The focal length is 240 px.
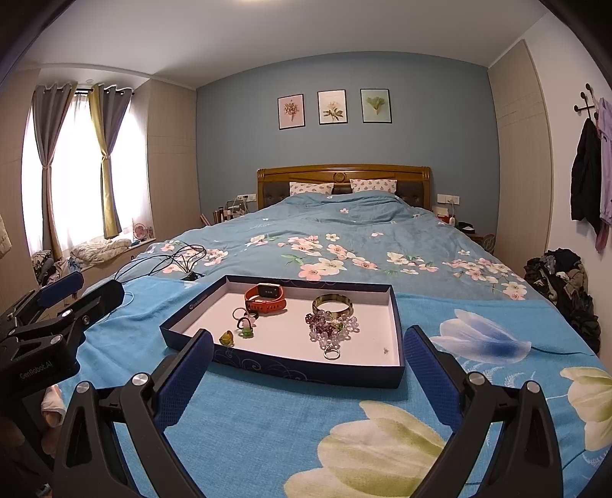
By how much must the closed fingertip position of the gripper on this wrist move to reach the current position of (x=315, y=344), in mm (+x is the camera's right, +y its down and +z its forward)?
(9, 61, 152)

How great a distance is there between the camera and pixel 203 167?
2.627 m

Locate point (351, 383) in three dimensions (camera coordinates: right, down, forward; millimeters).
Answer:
(44, 117, 210)

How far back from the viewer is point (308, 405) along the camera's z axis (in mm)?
193

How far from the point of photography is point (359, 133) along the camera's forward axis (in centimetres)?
204.8

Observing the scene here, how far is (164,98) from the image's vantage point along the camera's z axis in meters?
1.822

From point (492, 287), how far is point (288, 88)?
102.34 inches

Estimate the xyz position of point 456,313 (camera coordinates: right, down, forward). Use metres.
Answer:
(0.234, 0.075, 0.308)

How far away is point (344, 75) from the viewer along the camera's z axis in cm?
183.8

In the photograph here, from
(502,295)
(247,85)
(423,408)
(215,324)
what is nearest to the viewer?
(423,408)

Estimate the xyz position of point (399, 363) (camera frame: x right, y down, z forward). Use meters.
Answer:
(0.102, 0.108, 0.231)

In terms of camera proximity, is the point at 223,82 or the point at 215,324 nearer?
the point at 215,324

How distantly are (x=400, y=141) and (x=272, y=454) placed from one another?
2.467 m

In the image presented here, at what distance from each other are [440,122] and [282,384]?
101.42 inches

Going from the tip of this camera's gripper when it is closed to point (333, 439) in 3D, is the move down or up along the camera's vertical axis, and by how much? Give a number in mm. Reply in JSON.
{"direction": "down", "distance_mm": 108}

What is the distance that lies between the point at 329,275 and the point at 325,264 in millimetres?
66

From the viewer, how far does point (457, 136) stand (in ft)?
5.743

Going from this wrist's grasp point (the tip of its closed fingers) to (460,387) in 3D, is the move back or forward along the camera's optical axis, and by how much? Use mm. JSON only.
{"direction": "back", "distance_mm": 70}

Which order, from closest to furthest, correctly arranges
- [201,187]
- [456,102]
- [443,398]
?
[443,398], [456,102], [201,187]

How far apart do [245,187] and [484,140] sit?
2737mm

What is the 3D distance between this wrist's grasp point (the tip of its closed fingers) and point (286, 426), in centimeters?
11.4

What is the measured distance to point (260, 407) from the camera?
0.626 ft

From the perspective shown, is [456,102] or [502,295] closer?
[502,295]

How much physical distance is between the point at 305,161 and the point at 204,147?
4.537 ft

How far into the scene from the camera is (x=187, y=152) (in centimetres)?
243.0

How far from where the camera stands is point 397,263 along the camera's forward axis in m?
0.821

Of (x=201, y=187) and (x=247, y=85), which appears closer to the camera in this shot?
(x=247, y=85)
